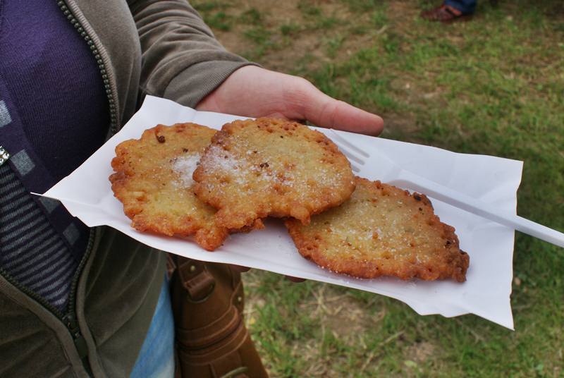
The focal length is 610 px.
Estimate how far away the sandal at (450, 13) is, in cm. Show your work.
Endpoints: (424, 11), (469, 18)
True size ≈ 24.6 cm
Apparent size = √((469 - 424)² + (18 - 11)²) = 46 px
Depth = focal length · true size / apparent size = 610 · 24.6 / 46 = 326.2 cm
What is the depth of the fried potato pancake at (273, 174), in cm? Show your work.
Endpoints: (192, 174), (353, 174)
True size ≈ 10.4 cm
Apparent size = 353 - 192 = 161 px
Depth = focal length · true size / apparent size = 610 · 10.4 / 161 = 39.4 cm
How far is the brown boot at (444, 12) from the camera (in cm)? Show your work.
Endpoints: (425, 10), (469, 18)
True size ≈ 24.3 cm
Apparent size = √((469 - 425)² + (18 - 10)²) = 45 px
Depth = focal length · true size / apparent size = 610 · 24.3 / 45 = 329.4 cm
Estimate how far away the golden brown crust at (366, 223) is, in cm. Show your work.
Endpoints: (285, 220), (469, 263)
True size ≈ 11.4 cm
Apparent size = √((469 - 285)² + (263 - 220)²) = 189 px
Depth = focal length · true size / apparent size = 610 · 11.4 / 189 = 36.8 cm
